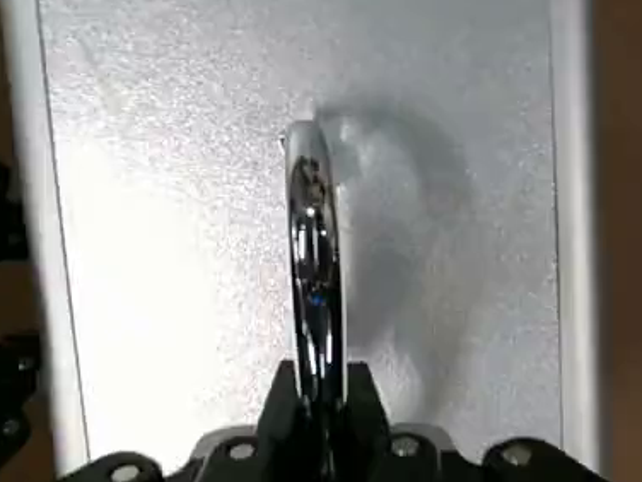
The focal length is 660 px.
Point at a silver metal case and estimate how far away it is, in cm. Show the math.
Pixel: (190, 14)
Endpoints: (23, 170), (591, 157)
Size in pixels = √((591 - 23)² + (170 - 157)²) = 568 px
Physical size ≈ 15.3 cm
Distance = focal length · physical size / size in pixels = 660 · 15.3 / 568 = 17.8 cm
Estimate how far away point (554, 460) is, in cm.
10.4
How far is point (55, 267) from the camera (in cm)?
18.2
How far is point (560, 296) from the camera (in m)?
0.18
